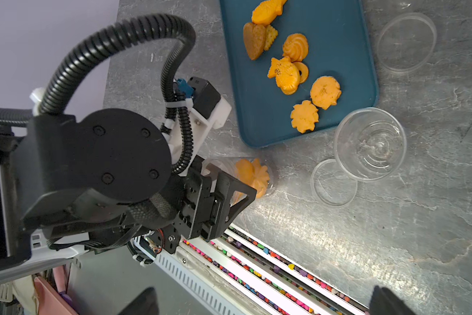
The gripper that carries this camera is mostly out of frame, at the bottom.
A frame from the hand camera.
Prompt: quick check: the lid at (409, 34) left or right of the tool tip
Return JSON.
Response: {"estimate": "right"}

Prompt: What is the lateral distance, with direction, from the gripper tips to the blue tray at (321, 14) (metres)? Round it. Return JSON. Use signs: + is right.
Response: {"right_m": 0.08}

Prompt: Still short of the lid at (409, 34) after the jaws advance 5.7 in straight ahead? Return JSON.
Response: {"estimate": true}

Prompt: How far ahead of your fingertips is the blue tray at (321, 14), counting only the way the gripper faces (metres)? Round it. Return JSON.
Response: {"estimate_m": 0.35}

